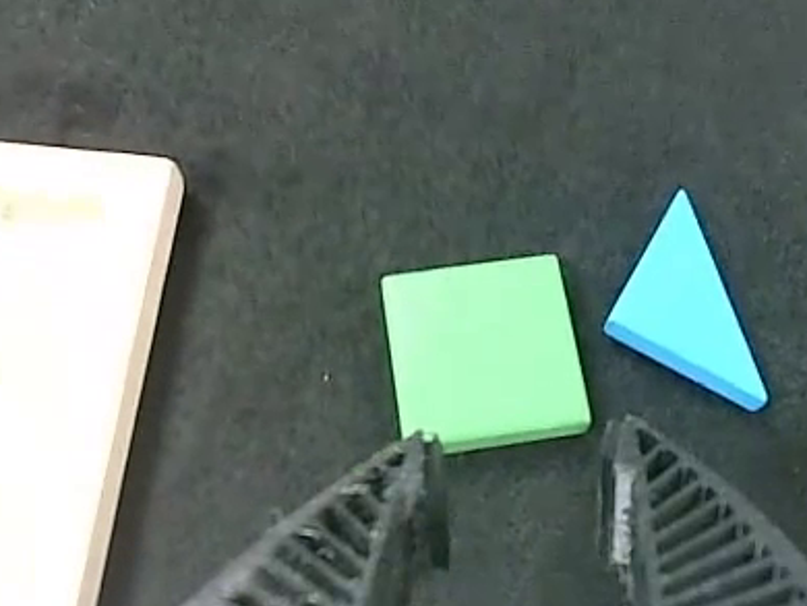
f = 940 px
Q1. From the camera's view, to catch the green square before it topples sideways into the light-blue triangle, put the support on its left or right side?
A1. right

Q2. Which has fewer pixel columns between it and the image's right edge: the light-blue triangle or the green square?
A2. the light-blue triangle

